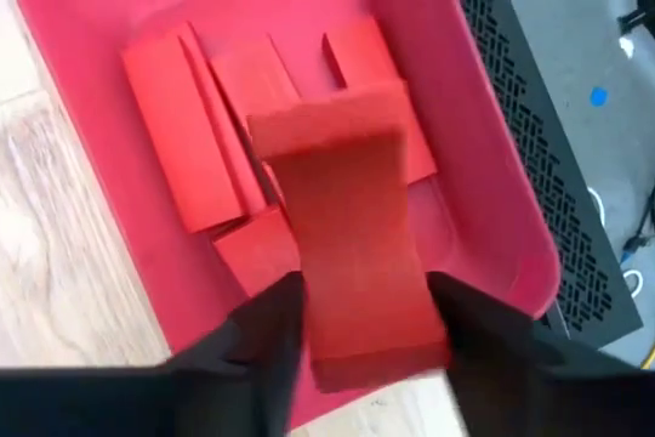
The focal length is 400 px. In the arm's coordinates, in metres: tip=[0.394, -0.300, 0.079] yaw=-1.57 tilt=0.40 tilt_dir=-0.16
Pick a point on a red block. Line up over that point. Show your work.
Red block: pixel (376, 335)
Spot straight below the gripper: (368, 287)
Offset right in the image ≈ -0.003 m
Offset up in the image ≈ -0.007 m
Image right, in the arm's axes = (cos(yaw), sin(yaw)) = (cos(-1.57), sin(-1.57)) = (0.001, -1.000)
Image up, in the arm's axes = (-sin(yaw), cos(yaw)) = (1.000, 0.001)
Move = offset right · image right + offset up · image up = -0.003 · (0.001, -1.000) + (-0.007) · (1.000, 0.001) = (-0.007, 0.003) m
Goal = tip + move = (0.394, -0.300) + (-0.007, 0.003) = (0.387, -0.297) m
Distance to move = √((-0.007)² + 0.003²) = 0.008 m
Already lined up (within 0.02 m)? 0.008 < 0.02, so yes
